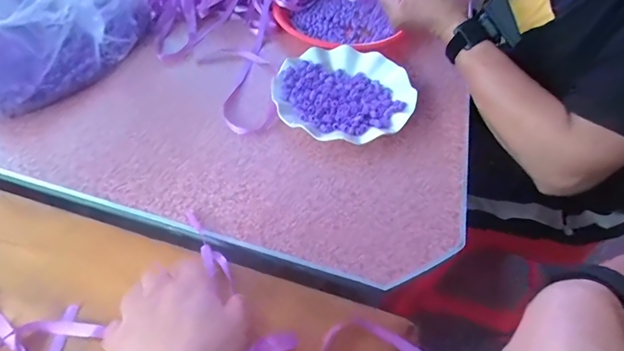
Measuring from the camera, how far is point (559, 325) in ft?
0.65

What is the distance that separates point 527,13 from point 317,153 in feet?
1.71

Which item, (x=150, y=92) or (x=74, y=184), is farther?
(x=150, y=92)

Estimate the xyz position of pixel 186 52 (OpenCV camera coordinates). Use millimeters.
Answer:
(-191, -187, 545)

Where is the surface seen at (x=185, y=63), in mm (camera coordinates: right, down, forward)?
(-187, -165, 528)

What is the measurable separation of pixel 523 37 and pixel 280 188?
0.39 metres

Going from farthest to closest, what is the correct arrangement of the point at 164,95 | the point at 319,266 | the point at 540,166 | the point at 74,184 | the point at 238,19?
the point at 238,19
the point at 164,95
the point at 540,166
the point at 74,184
the point at 319,266

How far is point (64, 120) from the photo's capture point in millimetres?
451

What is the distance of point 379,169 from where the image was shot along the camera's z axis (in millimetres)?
414

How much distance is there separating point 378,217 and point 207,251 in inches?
6.88

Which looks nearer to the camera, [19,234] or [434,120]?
[19,234]

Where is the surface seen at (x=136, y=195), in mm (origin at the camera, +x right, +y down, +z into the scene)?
(-188, 21, 383)

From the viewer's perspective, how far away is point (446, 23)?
0.48 m

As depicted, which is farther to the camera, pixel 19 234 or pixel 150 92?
pixel 150 92

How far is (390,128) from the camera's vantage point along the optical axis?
1.408 ft

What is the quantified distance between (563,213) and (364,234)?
0.39m

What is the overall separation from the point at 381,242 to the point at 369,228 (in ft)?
0.06

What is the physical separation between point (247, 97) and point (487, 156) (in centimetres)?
34.5

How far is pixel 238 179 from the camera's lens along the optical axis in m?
0.40

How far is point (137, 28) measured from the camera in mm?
547

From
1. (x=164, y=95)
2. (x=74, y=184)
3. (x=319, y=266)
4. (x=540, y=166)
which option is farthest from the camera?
(x=164, y=95)

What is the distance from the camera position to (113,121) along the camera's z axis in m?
0.45

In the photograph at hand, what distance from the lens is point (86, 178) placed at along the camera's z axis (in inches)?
15.47
